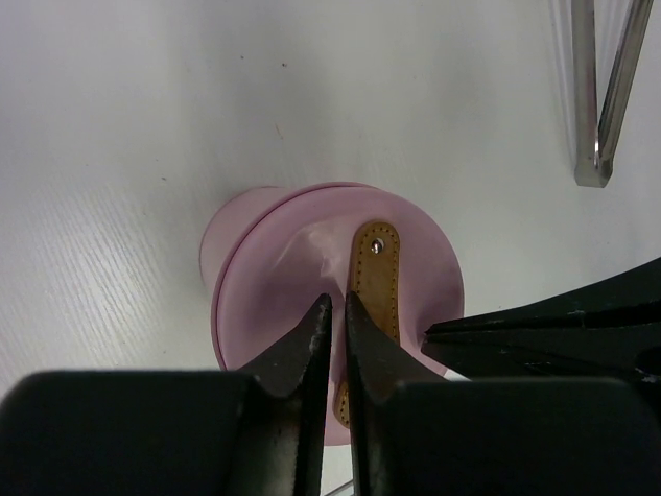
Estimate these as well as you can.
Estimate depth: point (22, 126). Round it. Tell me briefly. From where the picture was taken, point (22, 126) is about 24 cm away.
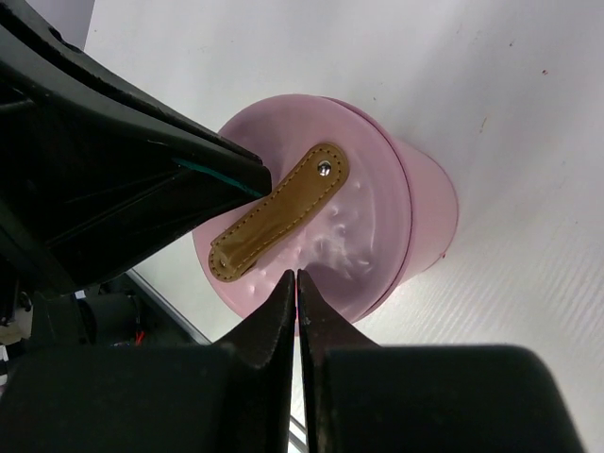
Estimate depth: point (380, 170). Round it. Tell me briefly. From where the picture was taken, point (380, 170) is about 14 cm away.
